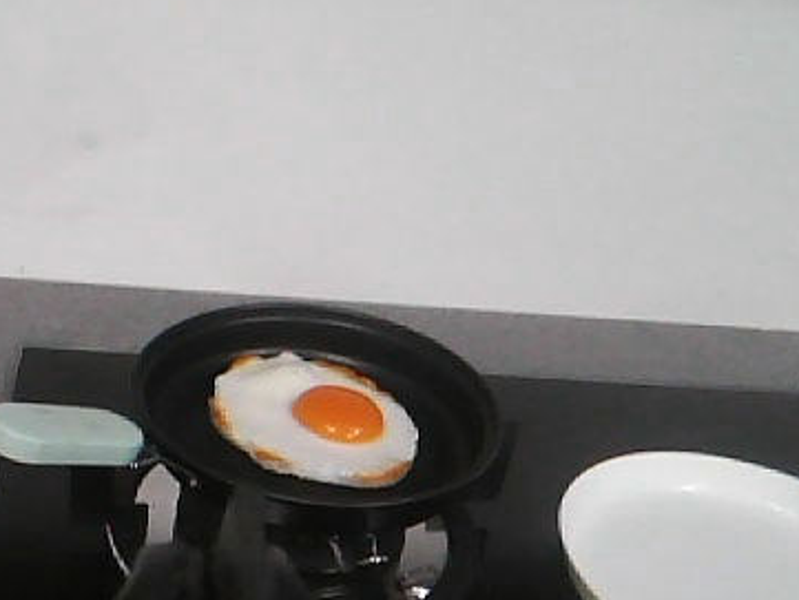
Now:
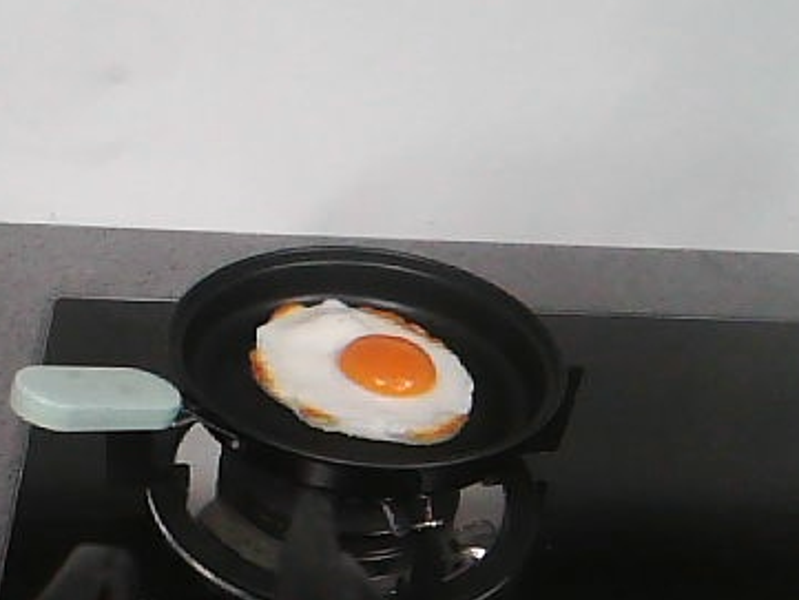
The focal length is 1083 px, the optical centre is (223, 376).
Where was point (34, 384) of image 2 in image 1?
[5, 418]
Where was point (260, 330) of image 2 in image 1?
[218, 379]
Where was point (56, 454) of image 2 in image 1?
[19, 493]
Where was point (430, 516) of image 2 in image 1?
[374, 553]
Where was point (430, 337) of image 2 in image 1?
[379, 390]
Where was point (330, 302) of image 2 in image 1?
[286, 355]
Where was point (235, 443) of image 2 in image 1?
[193, 482]
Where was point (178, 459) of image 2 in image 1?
[138, 499]
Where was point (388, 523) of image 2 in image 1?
[336, 560]
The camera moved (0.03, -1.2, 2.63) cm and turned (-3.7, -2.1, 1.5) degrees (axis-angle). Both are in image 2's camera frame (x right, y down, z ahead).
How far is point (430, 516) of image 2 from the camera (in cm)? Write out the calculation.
In image 1: (374, 553)
Lens distortion: small
Without the rotation = (374, 553) rotated by (3.7, 2.1, -1.5) degrees = (417, 478)
Parallax in y = 478 - 516 = -38 px
Pixels from centre = 478 - 376 = 102 px
Depth = (focal length * move down - pixels from centre * move ahead) / parallax = (1083 * (-1.2) - 102 * 2.63) / (-38) = (-1299.6 - 268.26) / (-38) = -1567.86 / (-38) = 41.3 cm
